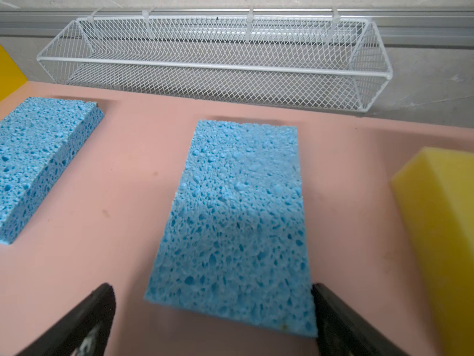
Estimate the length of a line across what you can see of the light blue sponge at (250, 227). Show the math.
Physical span ≈ 11.4 cm
Opposite edges: (230, 320), (273, 125)
Span in the image = √((273 − 230)² + (320 − 125)²) = 200 px
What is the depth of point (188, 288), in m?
0.088
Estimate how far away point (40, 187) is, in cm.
13.7
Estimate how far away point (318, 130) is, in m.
0.162
